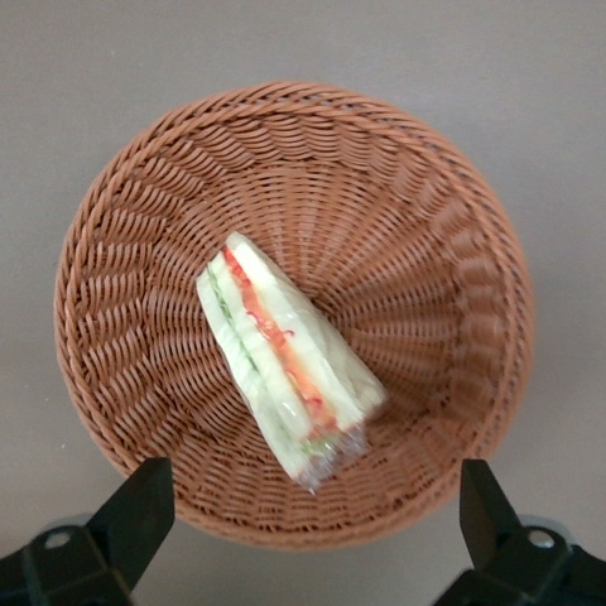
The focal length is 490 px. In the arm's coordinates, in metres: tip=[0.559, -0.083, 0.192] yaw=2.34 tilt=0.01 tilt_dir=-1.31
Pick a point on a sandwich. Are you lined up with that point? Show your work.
Sandwich: at (285, 360)
Going straight down, the gripper lands at: (332, 392)
Offset right in the picture ≈ -0.025 m
Offset up in the picture ≈ 0.012 m
Picture right, in the arm's axes = (cos(yaw), sin(yaw)) = (cos(2.34), sin(2.34)) = (-0.696, 0.718)
Picture up, in the arm's axes = (-sin(yaw), cos(yaw)) = (-0.718, -0.696)
Move = offset right × picture right + offset up × picture up = -0.025 × (-0.696, 0.718) + 0.012 × (-0.718, -0.696) = (0.009, -0.026) m
Goal = tip + move = (0.559, -0.083) + (0.009, -0.026) = (0.568, -0.109) m
Distance to move = √(0.009² + (-0.026)²) = 0.028 m
Lined up (within 0.02 m)? 0.028 ≥ 0.02, so no
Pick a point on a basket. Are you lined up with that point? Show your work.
Basket: at (139, 241)
Going straight down, the gripper lands at: (332, 392)
Offset right in the picture ≈ -0.131 m
Offset up in the picture ≈ 0.071 m
Picture right, in the arm's axes = (cos(yaw), sin(yaw)) = (cos(2.34), sin(2.34)) = (-0.696, 0.718)
Picture up, in the arm's axes = (-sin(yaw), cos(yaw)) = (-0.718, -0.696)
Move = offset right × picture right + offset up × picture up = -0.131 × (-0.696, 0.718) + 0.071 × (-0.718, -0.696) = (0.040, -0.143) m
Goal = tip + move = (0.559, -0.083) + (0.040, -0.143) = (0.599, -0.226) m
Distance to move = √(0.040² + (-0.143)²) = 0.148 m
Lined up (within 0.02 m)? 0.148 ≥ 0.02, so no
